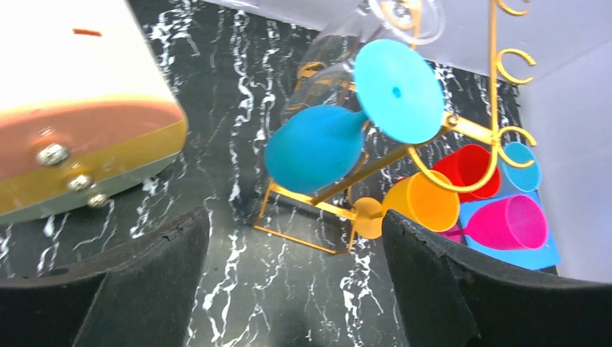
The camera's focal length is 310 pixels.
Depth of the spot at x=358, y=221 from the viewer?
It's about 553 mm away.
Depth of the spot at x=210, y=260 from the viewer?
It's about 450 mm away.
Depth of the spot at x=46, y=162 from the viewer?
It's about 231 mm away.
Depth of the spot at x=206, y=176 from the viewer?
It's about 481 mm away.
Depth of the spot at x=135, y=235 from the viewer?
It's about 423 mm away.
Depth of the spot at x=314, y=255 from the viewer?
It's about 508 mm away.
